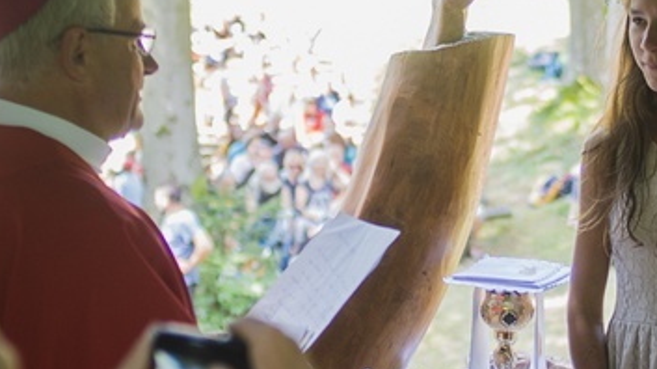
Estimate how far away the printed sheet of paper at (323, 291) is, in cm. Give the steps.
Endpoints: (366, 221), (278, 330)
True size: about 23.0 cm
Size in pixels = sqrt((366 - 278)^2 + (330 - 221)^2) = 140 px
Focal length: about 1310 px
Depth = focal length * true size / size in pixels = 1310 * 23.0 / 140 = 215.2 cm
